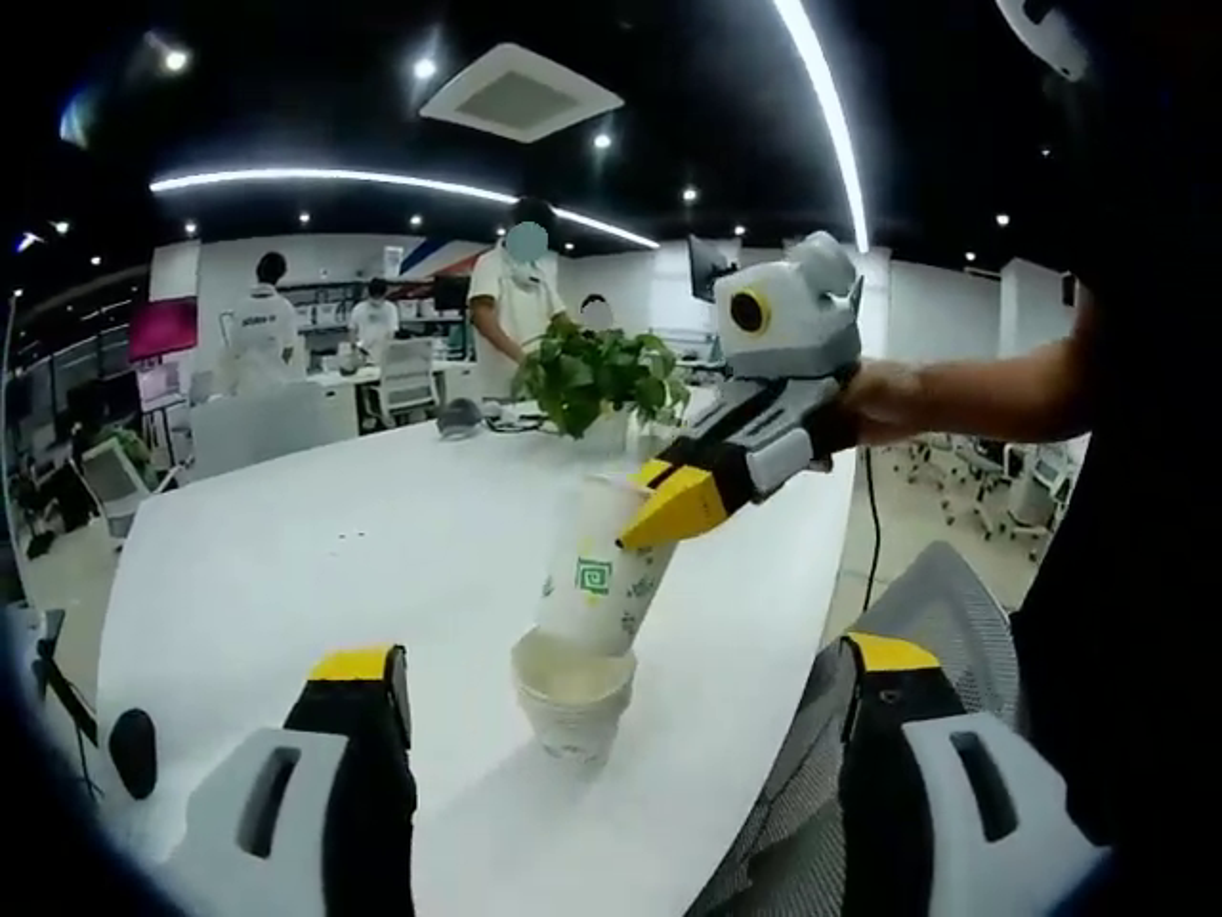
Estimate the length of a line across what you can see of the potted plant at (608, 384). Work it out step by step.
Physical size ~ 36.6 cm
Edge pixels: (526, 357), (680, 408)
Size in pixels = sqrt((680 - 526)**2 + (408 - 357)**2) = 162 px
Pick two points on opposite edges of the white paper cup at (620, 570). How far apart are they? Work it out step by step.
Physical size ~ 5.5 cm
Edge pixels: (556, 546), (658, 585)
Size in pixels = sqrt((658 - 556)**2 + (585 - 546)**2) = 109 px
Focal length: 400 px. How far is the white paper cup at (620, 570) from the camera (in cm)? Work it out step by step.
Depth = focal length * physical size / size in pixels = 400 * 5.5 / 109 = 20.2 cm
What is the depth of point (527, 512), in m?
0.642
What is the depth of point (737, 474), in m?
0.180
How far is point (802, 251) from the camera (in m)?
0.185
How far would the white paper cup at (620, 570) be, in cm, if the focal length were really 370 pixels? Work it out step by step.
Depth = focal length * physical size / size in pixels = 370 * 5.5 / 109 = 18.7 cm
